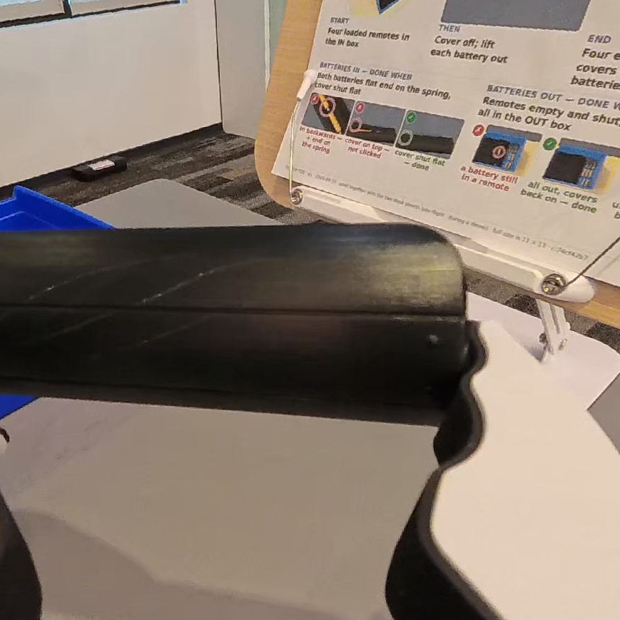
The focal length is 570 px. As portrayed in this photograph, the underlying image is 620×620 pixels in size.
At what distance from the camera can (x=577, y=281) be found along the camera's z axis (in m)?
0.340

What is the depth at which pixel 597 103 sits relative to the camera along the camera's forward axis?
0.340 metres

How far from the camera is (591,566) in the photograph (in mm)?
74

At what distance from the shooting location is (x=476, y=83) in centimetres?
37.7

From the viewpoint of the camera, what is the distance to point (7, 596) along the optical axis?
6.4 cm

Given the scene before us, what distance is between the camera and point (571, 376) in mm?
492

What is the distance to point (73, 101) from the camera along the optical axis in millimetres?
2956
